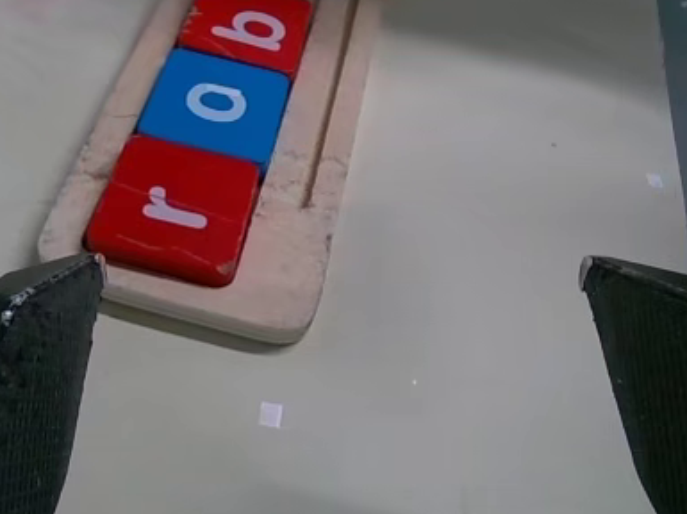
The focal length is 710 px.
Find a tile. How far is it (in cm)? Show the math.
Location: (175, 207)
Endpoints: (105, 193), (247, 228)
Size in the image = √((247 − 105)² + (228 − 193)²) = 146 px
Actual size ≈ 3.2 cm
Depth = focal length × actual size / size in the image = 710 × 3.2 / 146 = 15.6 cm
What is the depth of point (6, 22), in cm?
19.4
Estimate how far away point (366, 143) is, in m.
0.191
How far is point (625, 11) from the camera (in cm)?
25.4
